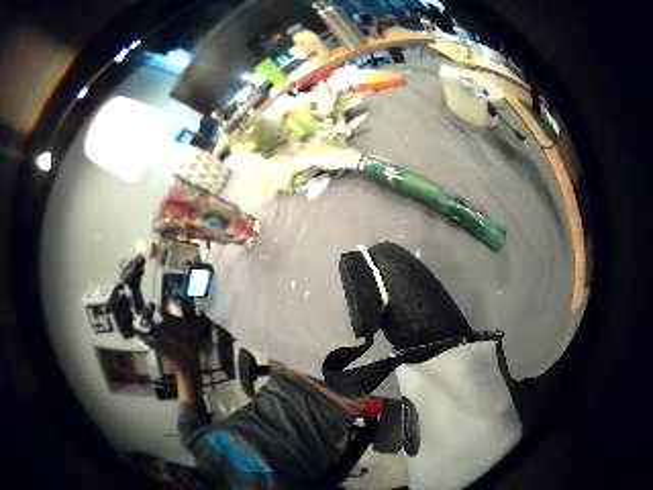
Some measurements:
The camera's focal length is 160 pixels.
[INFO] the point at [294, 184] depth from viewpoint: 29.9 cm
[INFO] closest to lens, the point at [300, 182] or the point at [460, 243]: The point at [460, 243]
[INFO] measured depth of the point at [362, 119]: 25.6 cm
